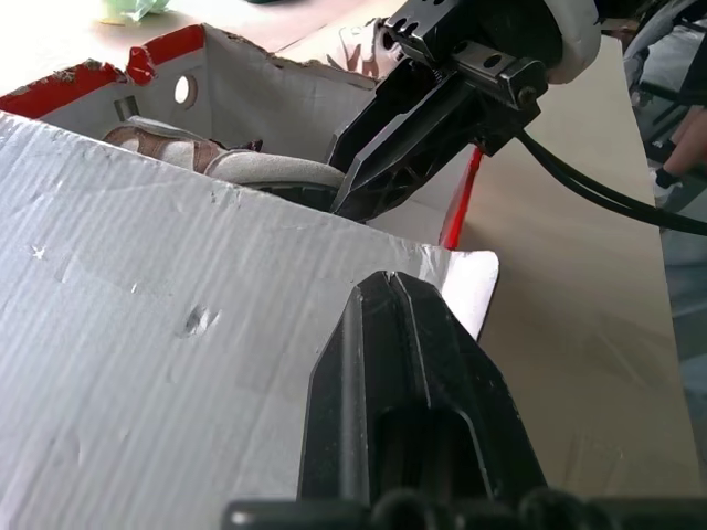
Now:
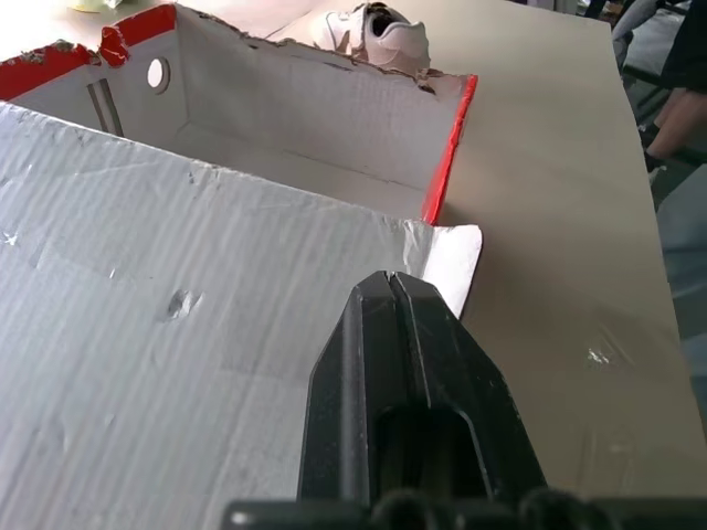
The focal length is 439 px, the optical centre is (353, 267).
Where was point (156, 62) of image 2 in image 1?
[183, 79]
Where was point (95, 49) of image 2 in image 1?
[122, 67]
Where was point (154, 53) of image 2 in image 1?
[181, 71]
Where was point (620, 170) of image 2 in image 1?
[628, 186]
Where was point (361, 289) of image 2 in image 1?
on the gripper
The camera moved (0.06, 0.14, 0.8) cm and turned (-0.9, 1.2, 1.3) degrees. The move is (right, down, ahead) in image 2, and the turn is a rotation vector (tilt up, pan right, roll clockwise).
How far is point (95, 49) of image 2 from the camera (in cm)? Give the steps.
Same point in image 1: (122, 67)
Lens distortion: small
Corrected for the turn = (122, 67) rotated by (0.9, -1.2, -1.3) degrees = (104, 62)
Parallax in y = 62 - 49 = 13 px
Pixels from centre = 62 - 267 = -205 px
Depth = (focal length * move down - pixels from centre * move ahead) / parallax = (439 * 0.14 - (-205) * 0.8) / 13 = (61.46 - (-164)) / 13 = 225.46 / 13 = 17.3 cm
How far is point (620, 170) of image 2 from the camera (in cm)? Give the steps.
Same point in image 1: (628, 186)
Lens distortion: small
Corrected for the turn = (628, 186) rotated by (0.9, -1.2, -1.3) degrees = (614, 174)
Parallax in x = 614 - 620 = -6 px, too small to triangulate
Depth by eye: about 34.3 cm
